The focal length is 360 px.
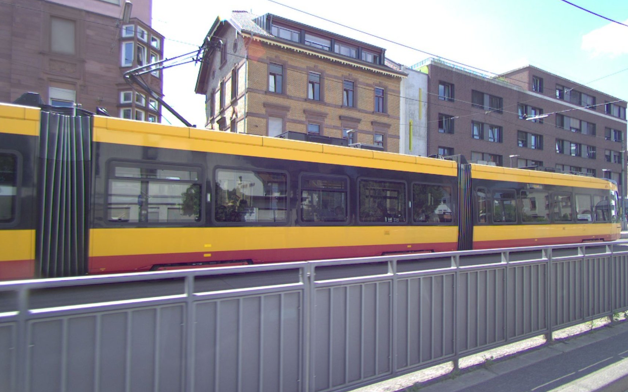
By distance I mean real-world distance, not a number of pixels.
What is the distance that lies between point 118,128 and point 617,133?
55915 mm

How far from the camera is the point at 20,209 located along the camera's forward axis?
21.3 ft

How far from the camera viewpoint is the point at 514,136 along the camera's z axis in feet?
128

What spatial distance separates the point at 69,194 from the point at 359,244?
6.70m

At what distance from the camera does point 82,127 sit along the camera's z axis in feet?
23.3

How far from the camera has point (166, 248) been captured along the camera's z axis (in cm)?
761

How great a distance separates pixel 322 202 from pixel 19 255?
6.31 m

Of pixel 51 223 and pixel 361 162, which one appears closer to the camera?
pixel 51 223

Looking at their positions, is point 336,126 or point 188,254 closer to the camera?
point 188,254

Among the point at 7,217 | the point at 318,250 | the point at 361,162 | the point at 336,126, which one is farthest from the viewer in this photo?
the point at 336,126

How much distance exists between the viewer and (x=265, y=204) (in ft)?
37.4

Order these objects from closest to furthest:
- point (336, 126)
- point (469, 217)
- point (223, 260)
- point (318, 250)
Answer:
point (223, 260) < point (318, 250) < point (469, 217) < point (336, 126)

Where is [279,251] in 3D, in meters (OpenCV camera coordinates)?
(-0.84, 1.29, 8.85)

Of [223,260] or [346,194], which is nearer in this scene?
[223,260]

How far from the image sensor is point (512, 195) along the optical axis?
45.0 feet

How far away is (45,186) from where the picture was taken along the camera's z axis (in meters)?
6.87

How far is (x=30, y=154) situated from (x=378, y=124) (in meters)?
25.6

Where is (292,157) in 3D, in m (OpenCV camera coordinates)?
(-0.54, -0.92, 9.08)

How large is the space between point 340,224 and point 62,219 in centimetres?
608

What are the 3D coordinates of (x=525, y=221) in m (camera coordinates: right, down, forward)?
(8.35, 0.98, 14.00)

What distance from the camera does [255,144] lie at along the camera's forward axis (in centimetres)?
865

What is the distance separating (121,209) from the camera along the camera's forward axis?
920 centimetres

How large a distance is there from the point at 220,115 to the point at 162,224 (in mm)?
22324
